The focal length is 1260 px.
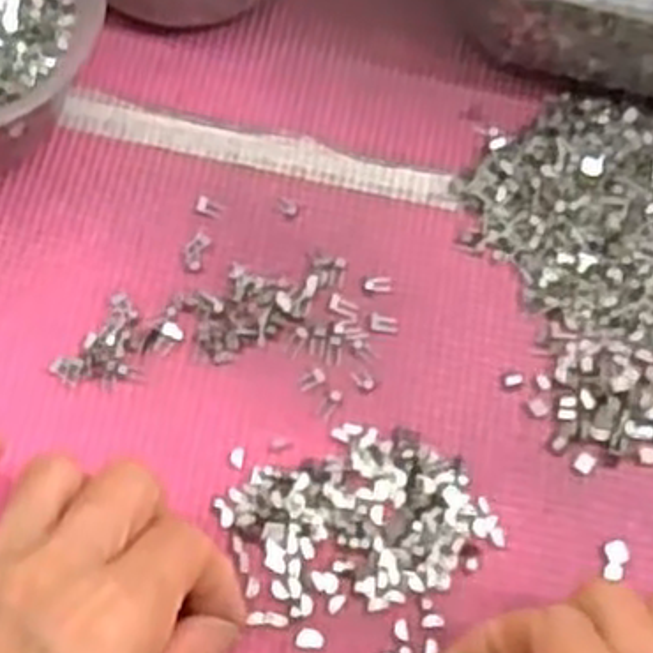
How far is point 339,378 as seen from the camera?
0.43m

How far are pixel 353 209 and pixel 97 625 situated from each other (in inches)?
8.08

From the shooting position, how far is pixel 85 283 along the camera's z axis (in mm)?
433

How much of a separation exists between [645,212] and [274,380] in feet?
0.49

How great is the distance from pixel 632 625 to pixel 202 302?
17.2 cm

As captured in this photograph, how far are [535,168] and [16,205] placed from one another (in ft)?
0.62

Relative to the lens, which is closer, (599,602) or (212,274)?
(599,602)

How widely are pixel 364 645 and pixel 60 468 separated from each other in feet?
0.35

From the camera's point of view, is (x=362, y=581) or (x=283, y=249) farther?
(x=283, y=249)

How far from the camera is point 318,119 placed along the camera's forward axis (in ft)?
1.58

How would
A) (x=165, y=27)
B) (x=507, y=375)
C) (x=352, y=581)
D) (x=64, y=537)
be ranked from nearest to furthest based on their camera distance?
1. (x=64, y=537)
2. (x=352, y=581)
3. (x=507, y=375)
4. (x=165, y=27)

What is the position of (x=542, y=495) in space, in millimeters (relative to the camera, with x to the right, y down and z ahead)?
(70, 55, 417)

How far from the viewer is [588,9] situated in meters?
0.45

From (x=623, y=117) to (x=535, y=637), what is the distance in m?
0.23

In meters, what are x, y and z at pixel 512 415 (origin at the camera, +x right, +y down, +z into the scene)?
(0.062, 0.030, 0.430)

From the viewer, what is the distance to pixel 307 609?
38.7 cm

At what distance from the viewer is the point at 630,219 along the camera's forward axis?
0.46 meters

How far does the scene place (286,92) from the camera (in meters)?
0.49

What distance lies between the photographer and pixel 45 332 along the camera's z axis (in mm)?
422

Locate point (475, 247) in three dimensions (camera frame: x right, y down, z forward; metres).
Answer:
(0.053, -0.028, 0.459)

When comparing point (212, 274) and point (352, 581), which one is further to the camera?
point (212, 274)

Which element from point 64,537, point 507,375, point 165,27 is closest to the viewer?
point 64,537

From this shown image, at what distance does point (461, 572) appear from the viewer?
399mm
